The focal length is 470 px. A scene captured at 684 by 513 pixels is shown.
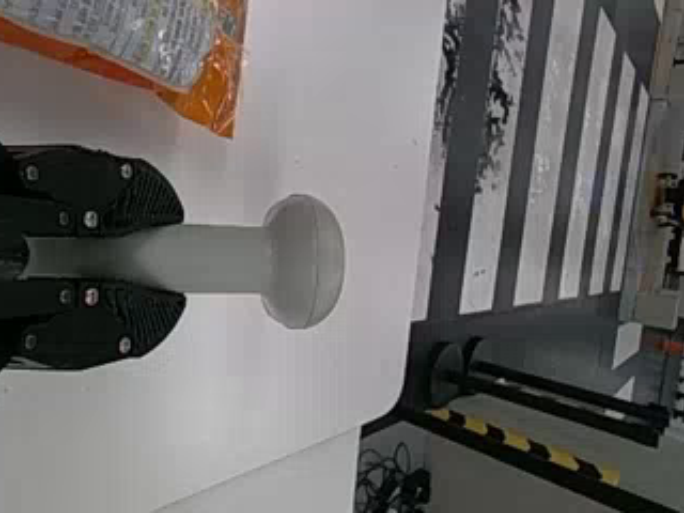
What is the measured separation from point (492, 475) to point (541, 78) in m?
2.239

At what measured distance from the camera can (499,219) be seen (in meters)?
2.589

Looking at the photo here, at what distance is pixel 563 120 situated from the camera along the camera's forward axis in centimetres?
319.6

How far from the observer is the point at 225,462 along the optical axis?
37.7 centimetres

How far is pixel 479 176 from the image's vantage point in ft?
7.723

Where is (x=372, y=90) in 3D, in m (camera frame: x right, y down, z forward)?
(0.030, -0.165, 0.461)

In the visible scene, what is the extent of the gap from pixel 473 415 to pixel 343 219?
2072mm

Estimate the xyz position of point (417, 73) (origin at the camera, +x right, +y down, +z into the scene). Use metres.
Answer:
(0.083, -0.203, 0.515)

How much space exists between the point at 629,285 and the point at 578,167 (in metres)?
2.769

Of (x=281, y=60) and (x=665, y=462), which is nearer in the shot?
(x=281, y=60)

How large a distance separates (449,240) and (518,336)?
4.079ft

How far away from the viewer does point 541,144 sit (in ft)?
9.673

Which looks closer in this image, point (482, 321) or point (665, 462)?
point (665, 462)

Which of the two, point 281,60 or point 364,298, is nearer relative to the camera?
point 281,60

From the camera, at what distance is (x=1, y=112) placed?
0.231 m

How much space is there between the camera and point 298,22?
14.85 inches

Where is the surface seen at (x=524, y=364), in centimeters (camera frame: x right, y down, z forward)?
(125.8, 74.7, 324.1)

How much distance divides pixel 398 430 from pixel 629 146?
14.175 ft

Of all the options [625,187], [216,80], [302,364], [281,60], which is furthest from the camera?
[625,187]

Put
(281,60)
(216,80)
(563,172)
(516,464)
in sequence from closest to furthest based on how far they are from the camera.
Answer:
(216,80), (281,60), (516,464), (563,172)

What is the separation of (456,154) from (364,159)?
5.856 ft

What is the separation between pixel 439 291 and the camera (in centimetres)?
219.3

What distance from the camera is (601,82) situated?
3.789 m
